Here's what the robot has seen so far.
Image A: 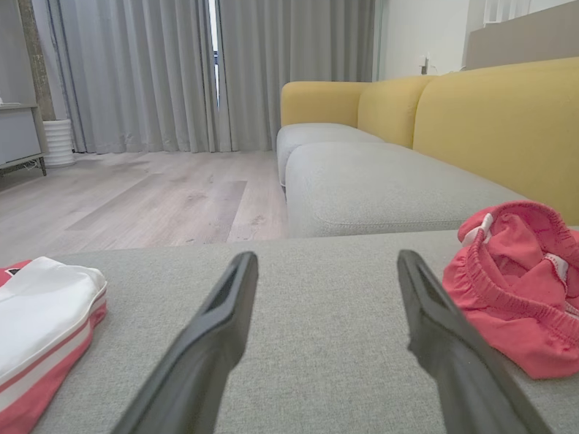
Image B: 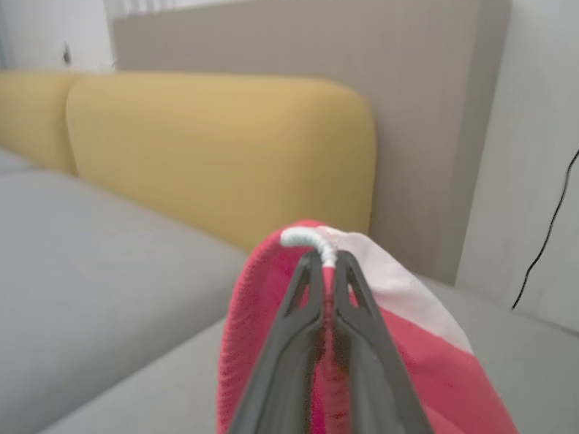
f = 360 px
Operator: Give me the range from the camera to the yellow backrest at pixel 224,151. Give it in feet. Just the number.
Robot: 2.6
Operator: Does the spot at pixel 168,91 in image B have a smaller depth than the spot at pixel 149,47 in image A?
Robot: Yes.
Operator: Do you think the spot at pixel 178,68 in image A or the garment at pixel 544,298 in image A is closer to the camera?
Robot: garment at pixel 544,298 in image A
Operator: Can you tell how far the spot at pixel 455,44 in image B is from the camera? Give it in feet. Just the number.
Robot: 2.3
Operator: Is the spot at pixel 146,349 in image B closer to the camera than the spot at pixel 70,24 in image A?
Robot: Yes.
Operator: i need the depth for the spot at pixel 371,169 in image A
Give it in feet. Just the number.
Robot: 3.3
